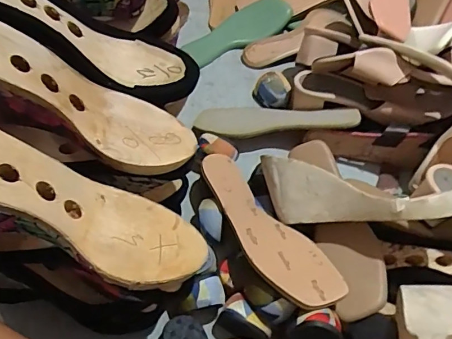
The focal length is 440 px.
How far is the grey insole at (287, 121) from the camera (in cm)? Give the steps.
Opposite edges: (193, 122), (360, 122)
True span ≈ 26.0 cm
Apparent span = 360 − 193 = 167 px
Depth = focal length × true span ÷ apparent span = 440 × 26.0 ÷ 167 = 68.5 cm
